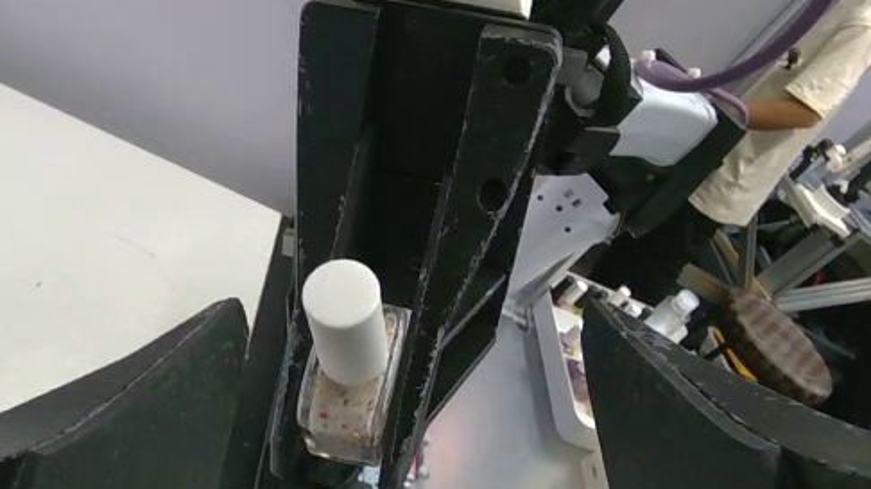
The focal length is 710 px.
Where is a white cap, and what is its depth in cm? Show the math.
Location: (341, 303)
Edges: (310, 327), (383, 317)
Apparent span = √((383 - 310)² + (327 - 317)²) = 74 px
Actual span ≈ 1.5 cm
Distance from the camera = focal length · actual span / apparent span = 710 · 1.5 / 74 = 14.4 cm
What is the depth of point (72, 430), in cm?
8.2
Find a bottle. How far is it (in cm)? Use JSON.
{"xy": [680, 303], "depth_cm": 92.8}
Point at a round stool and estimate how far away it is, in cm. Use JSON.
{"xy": [767, 341], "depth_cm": 155.7}
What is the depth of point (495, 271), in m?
0.226
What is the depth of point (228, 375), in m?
0.139
